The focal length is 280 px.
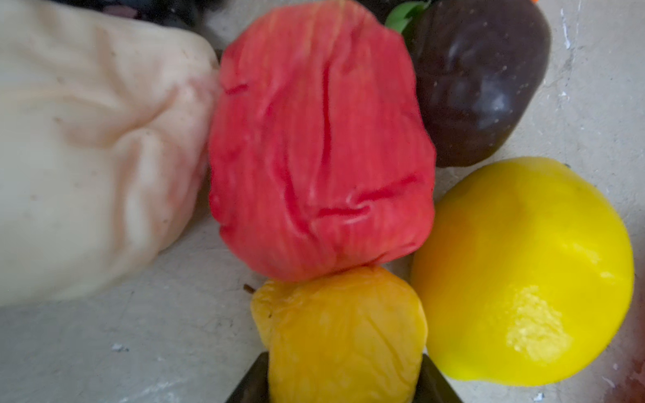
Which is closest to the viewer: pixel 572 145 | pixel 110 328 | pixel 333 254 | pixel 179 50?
pixel 333 254

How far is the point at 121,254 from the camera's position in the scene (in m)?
0.072

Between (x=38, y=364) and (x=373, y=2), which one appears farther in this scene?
(x=373, y=2)

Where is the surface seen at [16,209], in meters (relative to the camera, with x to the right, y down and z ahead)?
(-0.059, 0.002, 0.058)

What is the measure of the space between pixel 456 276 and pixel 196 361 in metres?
0.101

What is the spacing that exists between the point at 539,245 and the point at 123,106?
0.116 meters

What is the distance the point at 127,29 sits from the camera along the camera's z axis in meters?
0.078

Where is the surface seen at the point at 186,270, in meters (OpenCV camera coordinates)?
(-0.053, 0.026, 0.112)

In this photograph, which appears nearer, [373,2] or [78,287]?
[78,287]

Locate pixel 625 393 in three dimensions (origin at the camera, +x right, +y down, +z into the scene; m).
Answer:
(0.170, 0.100, 0.136)

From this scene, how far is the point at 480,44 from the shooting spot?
0.084m

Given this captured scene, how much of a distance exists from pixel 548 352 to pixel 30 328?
0.170 metres

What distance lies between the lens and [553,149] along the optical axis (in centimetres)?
15.5

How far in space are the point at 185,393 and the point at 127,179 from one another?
8.1 cm

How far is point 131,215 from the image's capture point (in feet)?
0.229

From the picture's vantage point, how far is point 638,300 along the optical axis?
14.7cm

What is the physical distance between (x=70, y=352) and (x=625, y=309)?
0.188 m

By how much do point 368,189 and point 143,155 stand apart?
0.179 feet

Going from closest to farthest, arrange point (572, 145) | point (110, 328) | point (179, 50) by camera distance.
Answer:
point (179, 50), point (110, 328), point (572, 145)

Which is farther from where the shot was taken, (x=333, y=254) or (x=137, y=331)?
(x=137, y=331)

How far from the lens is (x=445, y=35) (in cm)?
8.7

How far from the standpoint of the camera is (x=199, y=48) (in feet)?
0.295

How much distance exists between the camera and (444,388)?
0.071 m
